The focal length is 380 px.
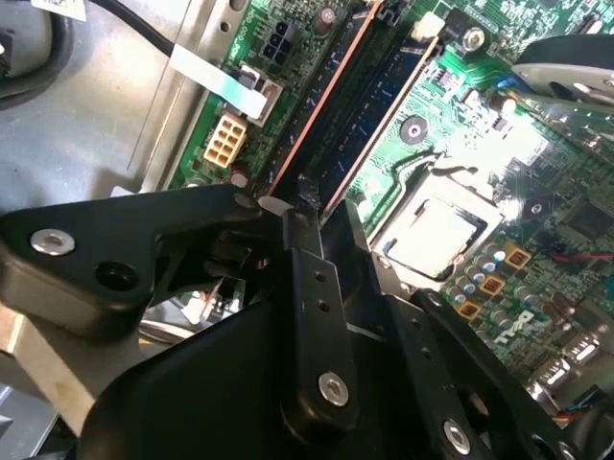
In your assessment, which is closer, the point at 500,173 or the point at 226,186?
the point at 226,186

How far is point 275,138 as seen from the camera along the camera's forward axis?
0.497ft

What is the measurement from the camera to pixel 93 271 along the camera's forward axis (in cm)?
6.6

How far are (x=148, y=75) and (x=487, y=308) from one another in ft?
0.67

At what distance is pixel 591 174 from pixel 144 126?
20.6 cm

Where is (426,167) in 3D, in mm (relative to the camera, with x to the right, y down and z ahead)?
(53, -27, 167)

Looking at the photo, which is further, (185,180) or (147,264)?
(185,180)

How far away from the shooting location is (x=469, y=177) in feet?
0.56

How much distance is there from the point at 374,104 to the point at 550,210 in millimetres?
109

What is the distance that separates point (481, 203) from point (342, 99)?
8.2cm

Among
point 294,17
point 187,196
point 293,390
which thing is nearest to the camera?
point 293,390

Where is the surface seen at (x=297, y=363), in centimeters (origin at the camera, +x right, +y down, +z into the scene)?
(-0.1, 2.3, 6.5)

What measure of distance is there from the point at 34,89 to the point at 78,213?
11.4cm

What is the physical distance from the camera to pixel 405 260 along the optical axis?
0.18 metres

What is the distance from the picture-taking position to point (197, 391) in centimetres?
5.9

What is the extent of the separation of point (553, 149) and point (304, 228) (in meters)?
0.12

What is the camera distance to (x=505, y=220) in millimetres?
183

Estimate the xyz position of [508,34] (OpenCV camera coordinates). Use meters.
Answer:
(0.078, -0.075, 0.144)

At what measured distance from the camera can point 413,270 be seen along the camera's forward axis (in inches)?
7.39

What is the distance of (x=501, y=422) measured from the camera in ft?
0.26

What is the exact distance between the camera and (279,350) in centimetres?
7.4

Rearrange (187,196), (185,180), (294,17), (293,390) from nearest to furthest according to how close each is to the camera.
(293,390)
(187,196)
(294,17)
(185,180)

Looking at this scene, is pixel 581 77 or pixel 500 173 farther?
pixel 500 173
